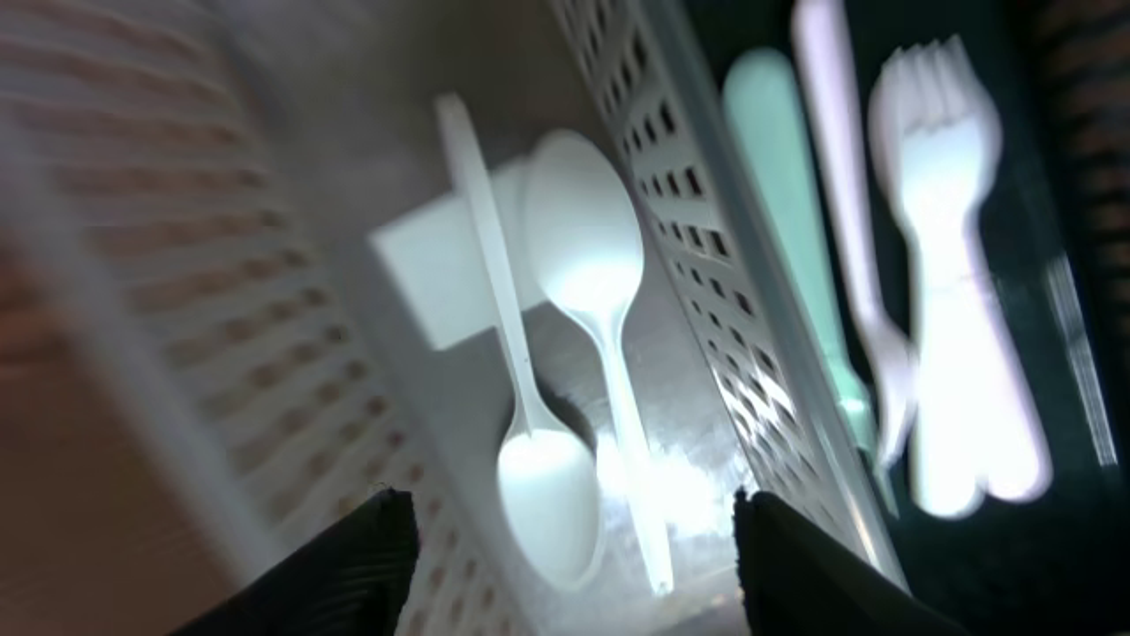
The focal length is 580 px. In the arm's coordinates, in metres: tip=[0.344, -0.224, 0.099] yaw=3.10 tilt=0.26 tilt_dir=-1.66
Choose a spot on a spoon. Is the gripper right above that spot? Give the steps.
Spoon: at (548, 461)
Going straight down, the gripper lands at: (562, 355)
Offset right in the picture ≈ -0.004 m
Offset up in the picture ≈ -0.040 m
Picture right, in the arm's axes = (cos(yaw), sin(yaw)) = (cos(3.10), sin(3.10)) = (-0.999, 0.042)
Picture up, in the arm's axes = (-sin(yaw), cos(yaw)) = (-0.042, -0.999)
Move = offset right × picture right + offset up × picture up = -0.004 × (-0.999, 0.042) + (-0.040) × (-0.042, -0.999) = (0.006, 0.040) m
Target = tip + move = (0.344, -0.224) + (0.006, 0.040) = (0.350, -0.184) m
Length of the move = √(0.006² + 0.040²) = 0.040 m
Lined up (within 0.02 m)? 0.040 ≥ 0.02, so no
